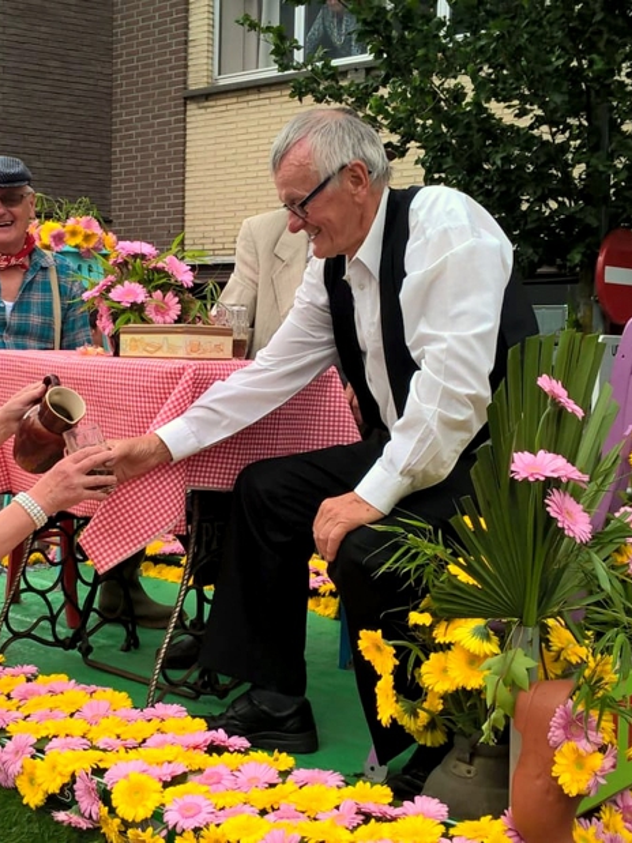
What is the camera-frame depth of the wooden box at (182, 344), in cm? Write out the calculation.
Edges: (118, 342), (234, 342)
Physical size parallel to the image plane ~ 31.5 cm
Size in the image = 234 - 118 = 116 px
Focal length ~ 1140 px
Depth = focal length * physical size / size in the image = 1140 * 31.5 / 116 = 309.6 cm
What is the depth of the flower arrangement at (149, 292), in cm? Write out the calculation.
Edges: (82, 295), (195, 274)
Physical size parallel to the image plane ~ 34.5 cm
Size in the image = sqrt((195 - 82)**2 + (295 - 274)**2) = 115 px
Depth = focal length * physical size / size in the image = 1140 * 34.5 / 115 = 342.0 cm
